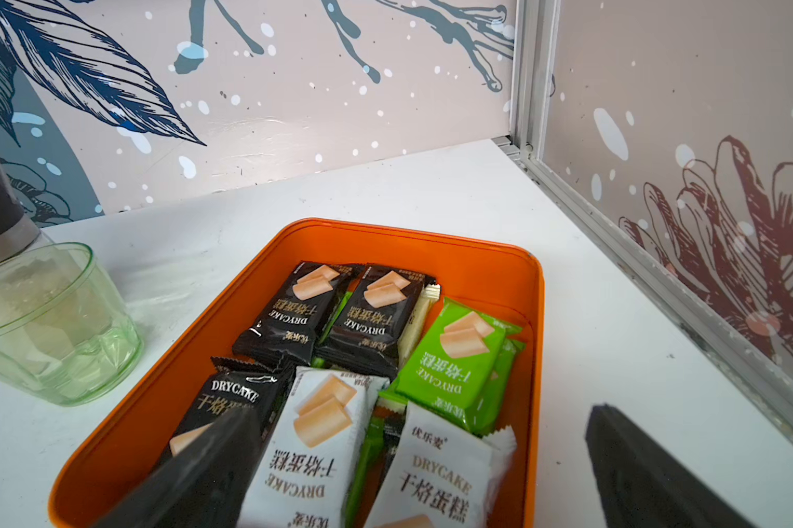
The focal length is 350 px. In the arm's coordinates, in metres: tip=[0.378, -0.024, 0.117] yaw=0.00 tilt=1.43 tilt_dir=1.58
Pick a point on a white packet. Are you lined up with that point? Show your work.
White packet: at (442, 481)
Where the gripper would land if it went straight down: (428, 527)
Error right in the image ≈ 0.007 m
Error up in the image ≈ 0.014 m
Image right, in the arm's axes = (cos(yaw), sin(yaw)) = (cos(0.00), sin(0.00)) = (1.000, 0.000)
Image up, in the arm's axes = (-sin(yaw), cos(yaw)) = (0.000, 1.000)
Move = error right · image right + error up · image up = 0.007 · (1.000, 0.000) + 0.014 · (0.000, 1.000) = (0.007, 0.014) m
Goal = tip + move = (0.378, -0.024) + (0.007, 0.014) = (0.385, -0.010) m
Length of the move = √(0.007² + 0.014²) = 0.016 m
Lined up (within 0.02 m)? 0.016 < 0.02, so yes
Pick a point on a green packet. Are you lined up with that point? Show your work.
Green packet: at (446, 373)
Where the gripper would land if it went straight down: (428, 527)
Error right in the image ≈ 0.011 m
Error up in the image ≈ 0.062 m
Image right, in the arm's axes = (cos(yaw), sin(yaw)) = (cos(0.00), sin(0.00)) = (1.000, 0.000)
Image up, in the arm's axes = (-sin(yaw), cos(yaw)) = (0.000, 1.000)
Move = error right · image right + error up · image up = 0.011 · (1.000, 0.000) + 0.062 · (0.000, 1.000) = (0.011, 0.062) m
Goal = tip + move = (0.378, -0.024) + (0.011, 0.062) = (0.389, 0.038) m
Length of the move = √(0.011² + 0.062²) = 0.063 m
Lined up (within 0.02 m)? 0.063 ≥ 0.02, so no
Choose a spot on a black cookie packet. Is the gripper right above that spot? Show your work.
Black cookie packet: at (245, 384)
Where the gripper would land if it went straight down: (428, 527)
Error right in the image ≈ -0.100 m
Error up in the image ≈ 0.062 m
Image right, in the arm's axes = (cos(yaw), sin(yaw)) = (cos(0.00), sin(0.00)) = (1.000, 0.000)
Image up, in the arm's axes = (-sin(yaw), cos(yaw)) = (0.000, 1.000)
Move = error right · image right + error up · image up = -0.100 · (1.000, 0.000) + 0.062 · (0.000, 1.000) = (-0.100, 0.062) m
Goal = tip + move = (0.378, -0.024) + (-0.100, 0.062) = (0.278, 0.038) m
Length of the move = √((-0.100)² + 0.062²) = 0.118 m
Lined up (within 0.02 m)? 0.118 ≥ 0.02, so no
